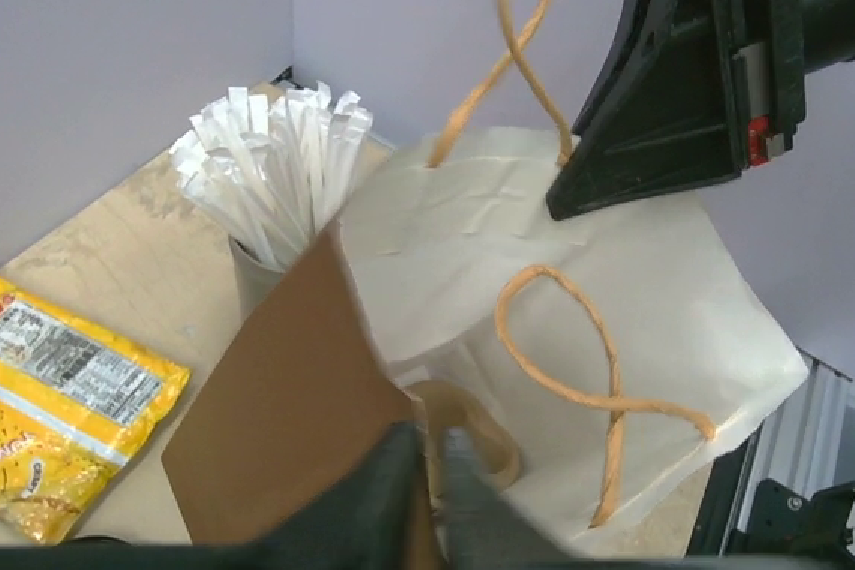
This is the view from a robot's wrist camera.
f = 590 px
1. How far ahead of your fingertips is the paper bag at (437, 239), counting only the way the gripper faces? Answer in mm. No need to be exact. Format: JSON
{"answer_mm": 117}
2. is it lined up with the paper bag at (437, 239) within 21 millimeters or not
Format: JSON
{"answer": false}
